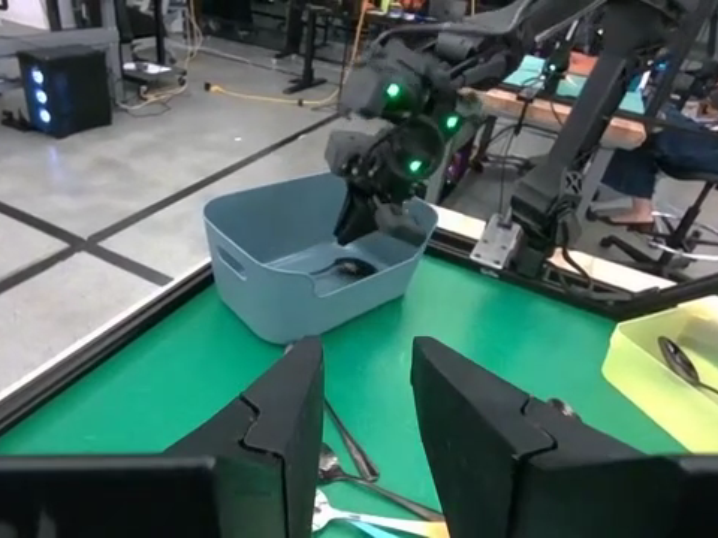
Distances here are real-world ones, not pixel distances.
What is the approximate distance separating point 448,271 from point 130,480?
71.7 cm

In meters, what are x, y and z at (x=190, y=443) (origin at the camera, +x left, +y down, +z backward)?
(0.022, 0.022, -0.060)

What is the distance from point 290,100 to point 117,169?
6.291 feet

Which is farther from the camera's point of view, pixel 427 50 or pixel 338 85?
pixel 338 85

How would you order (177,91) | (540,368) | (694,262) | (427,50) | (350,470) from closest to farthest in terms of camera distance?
1. (350,470)
2. (427,50)
3. (540,368)
4. (694,262)
5. (177,91)

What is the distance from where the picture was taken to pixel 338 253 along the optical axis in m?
0.72

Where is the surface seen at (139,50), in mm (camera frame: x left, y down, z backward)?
(1976, -1975, -4218)

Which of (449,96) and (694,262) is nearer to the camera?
(449,96)

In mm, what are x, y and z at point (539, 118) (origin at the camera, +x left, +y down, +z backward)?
(-652, -547, -1814)

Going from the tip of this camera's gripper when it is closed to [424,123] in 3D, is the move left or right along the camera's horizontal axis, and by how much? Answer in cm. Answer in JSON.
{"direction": "right", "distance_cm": 6.3}

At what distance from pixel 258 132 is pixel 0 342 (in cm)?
234.3

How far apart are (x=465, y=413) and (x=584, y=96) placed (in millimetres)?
662

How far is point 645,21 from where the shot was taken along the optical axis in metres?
0.56

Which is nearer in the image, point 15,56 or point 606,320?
point 606,320

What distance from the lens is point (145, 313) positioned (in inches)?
21.13

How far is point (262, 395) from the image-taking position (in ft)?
0.24

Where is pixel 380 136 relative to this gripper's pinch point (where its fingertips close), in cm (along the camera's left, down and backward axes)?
(-1.9, -15.4, -38.5)

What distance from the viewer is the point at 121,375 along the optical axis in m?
0.47

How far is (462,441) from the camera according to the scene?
7.8 centimetres

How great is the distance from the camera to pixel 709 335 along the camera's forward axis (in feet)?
2.09

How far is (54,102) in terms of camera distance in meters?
2.75

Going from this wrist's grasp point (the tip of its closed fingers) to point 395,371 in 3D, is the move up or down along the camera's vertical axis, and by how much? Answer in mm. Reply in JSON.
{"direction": "down", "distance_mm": 94}

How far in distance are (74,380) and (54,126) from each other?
3005 millimetres

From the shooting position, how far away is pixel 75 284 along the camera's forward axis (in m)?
1.78

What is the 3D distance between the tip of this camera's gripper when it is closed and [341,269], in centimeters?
57.5

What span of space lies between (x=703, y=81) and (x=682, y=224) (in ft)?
2.04

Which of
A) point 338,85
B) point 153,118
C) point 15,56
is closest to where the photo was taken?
point 15,56
